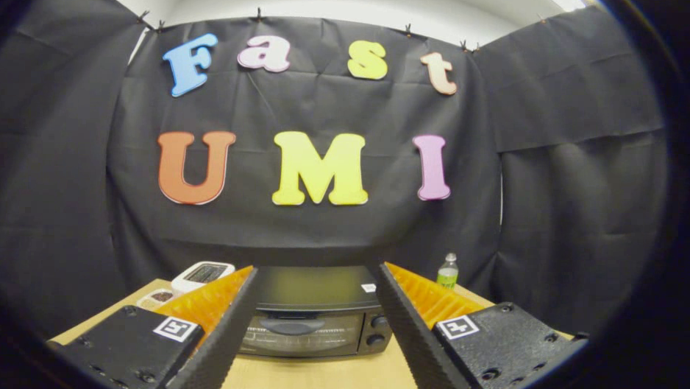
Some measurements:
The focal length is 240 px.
The small tray at column 160, row 298 is how far from the white scale at column 203, row 272?
1: 42.4 cm 2: 22.5 cm
2
Tell me the distance from the viewpoint to the spot at column 296, row 15.
1: 197.9 cm 2: 102.7 cm
2
Which is closer to the camera if you compare the white scale at column 203, row 272 and the toaster oven at column 313, row 320?
1: the white scale 2: the toaster oven
2
Find the distance between the spot at column 493, row 190 and the camera.
1: 226.5 cm 2: 155.0 cm 3: 106.1 cm 4: 331.0 cm
3
What's the camera depth reading for the small tray at column 160, row 298?
1: 4.9 cm 2: 10.7 cm 3: 50.4 cm 4: 23.2 cm
3
